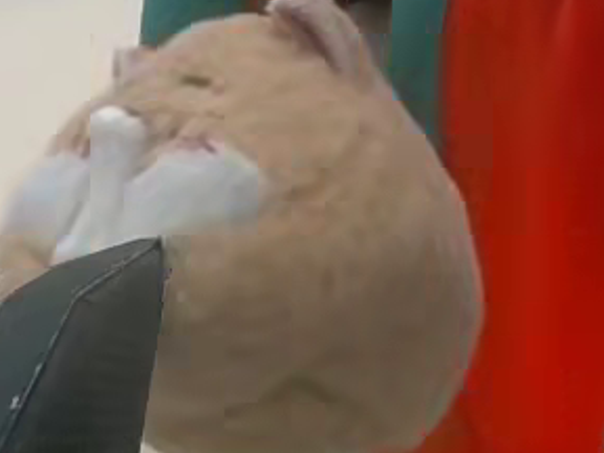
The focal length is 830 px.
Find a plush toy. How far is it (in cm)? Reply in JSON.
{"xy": [254, 143], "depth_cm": 10.8}
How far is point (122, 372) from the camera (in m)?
0.084
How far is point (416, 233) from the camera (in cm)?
11.0
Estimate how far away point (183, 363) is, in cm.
10.1
